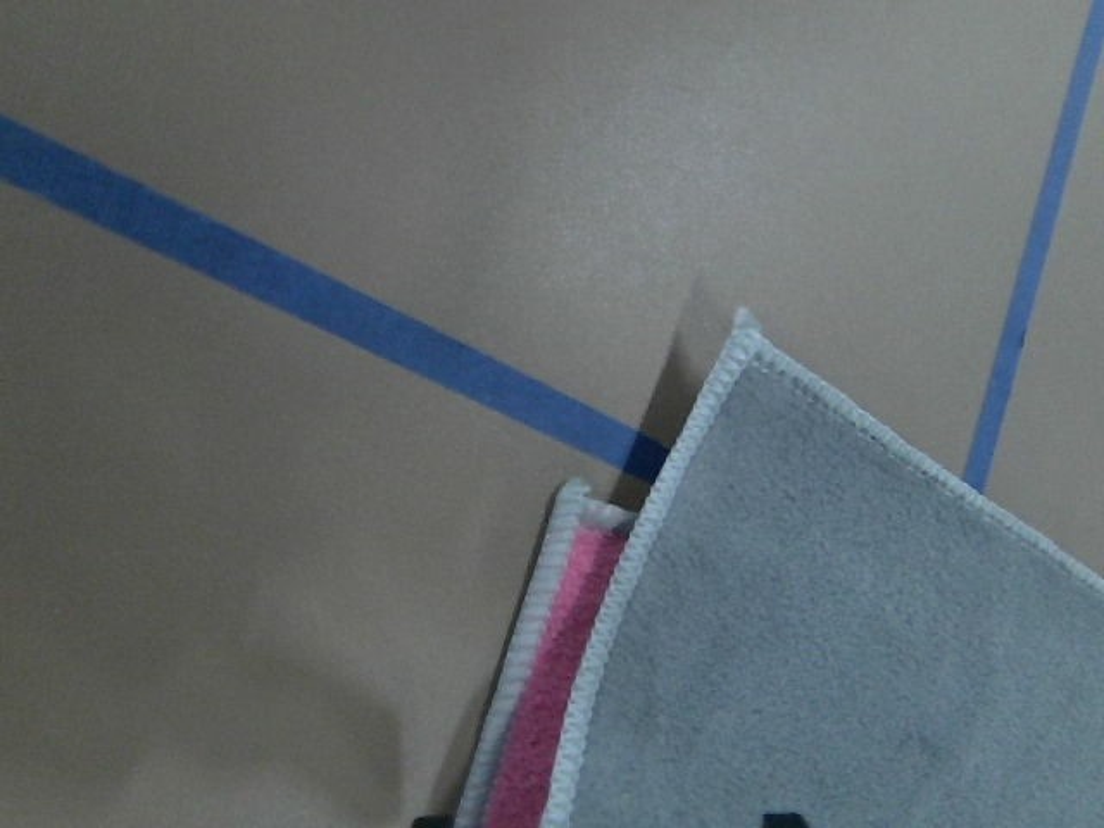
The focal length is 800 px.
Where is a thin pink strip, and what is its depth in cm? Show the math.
Location: (552, 692)
Opposite edges: (505, 650), (576, 672)
Apparent span = √((576 − 505)² + (672 − 650)²) = 74 px
True span ≈ 1.7 cm
Distance = focal length × true span / apparent span = 800 × 1.7 / 74 = 18.4 cm
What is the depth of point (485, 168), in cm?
17.1
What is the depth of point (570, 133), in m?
0.179
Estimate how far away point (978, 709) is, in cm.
22.9
